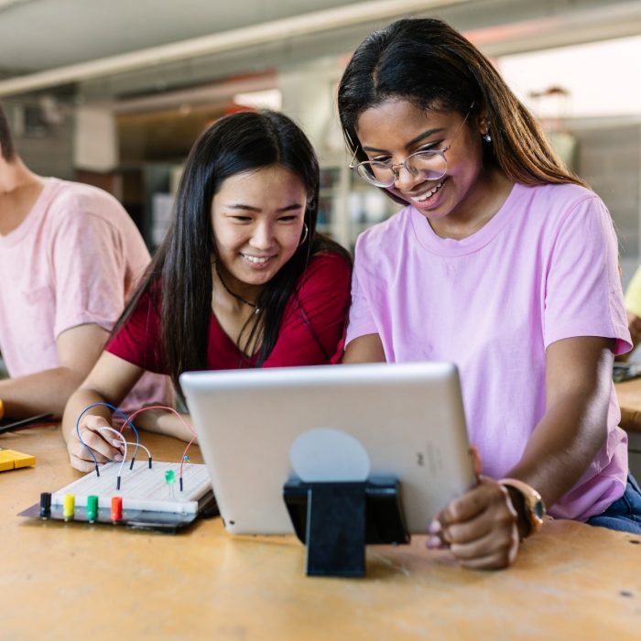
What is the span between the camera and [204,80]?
24.8 ft

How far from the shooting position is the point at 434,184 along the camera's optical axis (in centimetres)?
131

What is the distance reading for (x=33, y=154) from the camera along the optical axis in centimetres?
871

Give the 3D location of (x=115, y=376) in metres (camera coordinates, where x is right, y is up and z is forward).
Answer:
(-0.44, -0.12, 1.77)

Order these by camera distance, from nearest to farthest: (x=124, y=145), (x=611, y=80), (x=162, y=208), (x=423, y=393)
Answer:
(x=423, y=393) < (x=611, y=80) < (x=162, y=208) < (x=124, y=145)

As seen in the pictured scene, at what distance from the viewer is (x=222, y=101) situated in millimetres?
7723

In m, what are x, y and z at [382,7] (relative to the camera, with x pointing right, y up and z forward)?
(0.35, 1.78, 4.68)

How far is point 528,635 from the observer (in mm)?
801

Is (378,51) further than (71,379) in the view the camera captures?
No

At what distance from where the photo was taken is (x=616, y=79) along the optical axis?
5.27 metres

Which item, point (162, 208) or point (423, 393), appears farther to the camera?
point (162, 208)

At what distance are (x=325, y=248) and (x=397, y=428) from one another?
0.92 m

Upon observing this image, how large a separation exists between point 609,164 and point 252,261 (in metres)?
4.27

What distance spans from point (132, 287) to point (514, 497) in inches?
55.5

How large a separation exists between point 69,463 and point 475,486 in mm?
835

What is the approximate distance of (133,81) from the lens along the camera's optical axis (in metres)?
8.24

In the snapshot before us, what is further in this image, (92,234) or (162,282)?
(92,234)

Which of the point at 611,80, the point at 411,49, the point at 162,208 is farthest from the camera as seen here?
the point at 162,208

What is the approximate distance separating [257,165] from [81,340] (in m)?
0.69

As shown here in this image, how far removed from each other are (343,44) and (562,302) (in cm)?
558

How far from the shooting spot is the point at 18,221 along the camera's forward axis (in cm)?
217

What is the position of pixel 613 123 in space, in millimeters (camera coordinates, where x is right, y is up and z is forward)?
(1881, 1265, 5262)

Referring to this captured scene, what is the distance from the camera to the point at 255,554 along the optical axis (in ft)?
3.35
